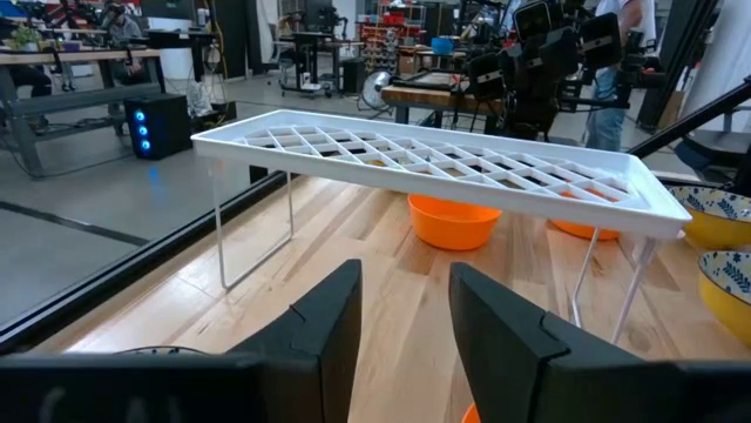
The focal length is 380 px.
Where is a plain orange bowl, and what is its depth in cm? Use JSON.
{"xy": [452, 223], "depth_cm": 44.1}
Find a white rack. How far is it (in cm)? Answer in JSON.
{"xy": [572, 183], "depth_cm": 28.0}
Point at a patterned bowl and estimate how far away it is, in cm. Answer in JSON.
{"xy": [718, 229], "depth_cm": 47.4}
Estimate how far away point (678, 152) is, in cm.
235.7
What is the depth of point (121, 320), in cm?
33.3
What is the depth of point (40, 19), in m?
2.415
